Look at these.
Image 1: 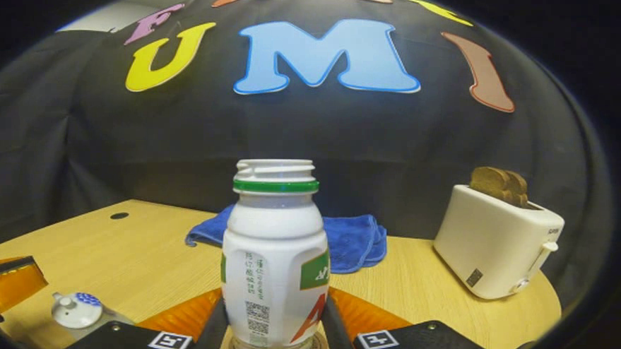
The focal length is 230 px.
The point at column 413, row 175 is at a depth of 40.6 centimetres.
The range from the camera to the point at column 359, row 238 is 36.0 centimetres.
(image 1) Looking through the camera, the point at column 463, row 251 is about 26.3 centimetres away.
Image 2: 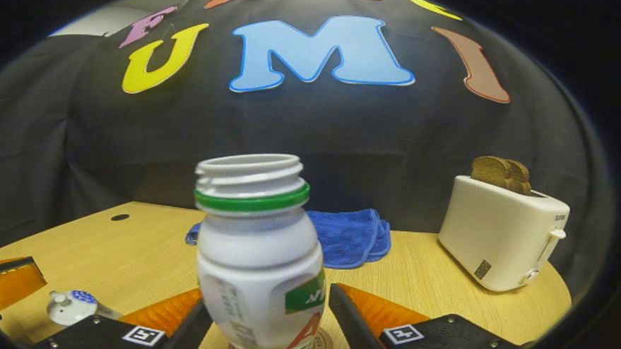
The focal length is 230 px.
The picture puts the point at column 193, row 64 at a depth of 45.3 centimetres.
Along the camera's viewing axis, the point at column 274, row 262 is 8.1 centimetres out.
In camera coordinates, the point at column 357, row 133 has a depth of 41.3 centimetres.
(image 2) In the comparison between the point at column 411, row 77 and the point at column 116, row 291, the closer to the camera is the point at column 116, row 291.
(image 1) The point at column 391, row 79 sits 38.7 centimetres from the camera.
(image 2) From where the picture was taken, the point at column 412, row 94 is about 37.9 centimetres away.
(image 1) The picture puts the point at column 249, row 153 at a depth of 46.3 centimetres.
